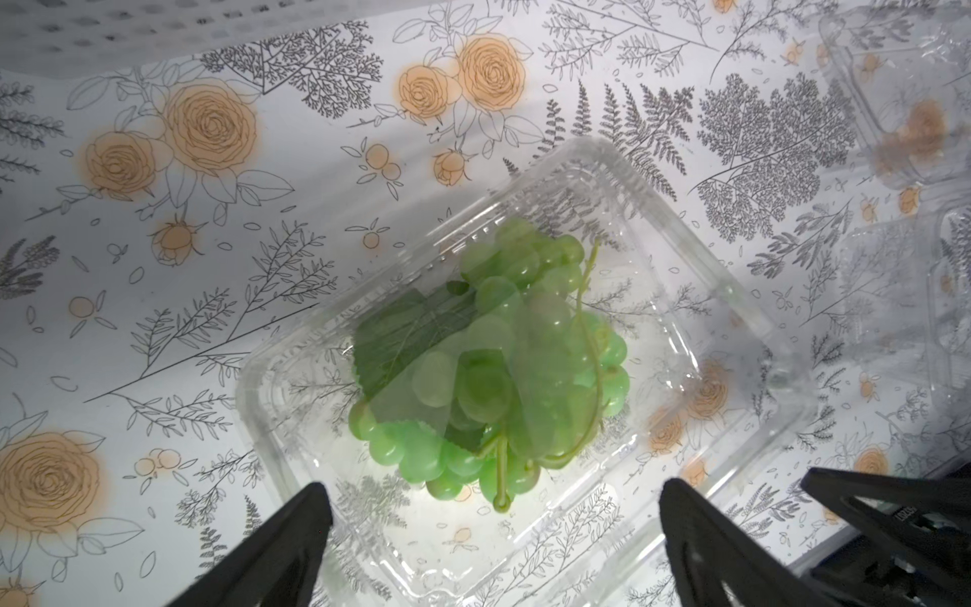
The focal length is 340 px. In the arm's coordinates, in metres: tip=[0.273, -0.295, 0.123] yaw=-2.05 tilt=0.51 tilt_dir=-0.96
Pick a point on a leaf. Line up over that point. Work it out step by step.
Leaf: at (89, 91)
Where the gripper would land: (444, 391)
Offset right in the picture ≈ -0.160 m
Offset up in the picture ≈ 0.139 m
Picture right, in the arm's axes = (cos(yaw), sin(yaw)) = (cos(-2.05), sin(-2.05)) = (-0.461, -0.887)
Picture up, in the arm's axes = (-sin(yaw), cos(yaw)) = (0.887, -0.461)
Move = offset right · picture right + offset up · picture up = -0.160 · (-0.461, -0.887) + 0.139 · (0.887, -0.461) = (0.197, 0.078) m
Target = tip + move = (0.273, -0.295) + (0.197, 0.078) = (0.470, -0.217) m
Distance to move = √(0.197² + 0.078²) = 0.212 m
Lined up to begin with (within 0.02 m)? 0.212 ≥ 0.02, so no
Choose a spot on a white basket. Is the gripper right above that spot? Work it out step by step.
White basket: at (89, 30)
Where the gripper would land: (444, 391)
Offset right in the picture ≈ -0.156 m
Offset up in the picture ≈ 0.162 m
Picture right, in the arm's axes = (cos(yaw), sin(yaw)) = (cos(-2.05), sin(-2.05)) = (-0.461, -0.887)
Picture up, in the arm's axes = (-sin(yaw), cos(yaw)) = (0.887, -0.461)
Move = offset right · picture right + offset up · picture up = -0.156 · (-0.461, -0.887) + 0.162 · (0.887, -0.461) = (0.216, 0.064) m
Target = tip + move = (0.273, -0.295) + (0.216, 0.064) = (0.489, -0.231) m
Distance to move = √(0.216² + 0.064²) = 0.225 m
Lined up (within 0.02 m)? 0.225 ≥ 0.02, so no
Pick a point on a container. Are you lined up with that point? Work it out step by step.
Container: at (719, 397)
Where the gripper would land: (444, 391)
Offset right in the picture ≈ 0.194 m
Offset up in the picture ≈ -0.016 m
Picture right, in the arm's axes = (cos(yaw), sin(yaw)) = (cos(-2.05), sin(-2.05)) = (-0.461, -0.887)
Picture up, in the arm's axes = (-sin(yaw), cos(yaw)) = (0.887, -0.461)
Move = offset right · picture right + offset up · picture up = 0.194 · (-0.461, -0.887) + (-0.016) · (0.887, -0.461) = (-0.104, -0.165) m
Target = tip + move = (0.273, -0.295) + (-0.104, -0.165) = (0.169, -0.460) m
Distance to move = √((-0.104)² + (-0.165)²) = 0.195 m
Lined up (within 0.02 m)? 0.195 ≥ 0.02, so no
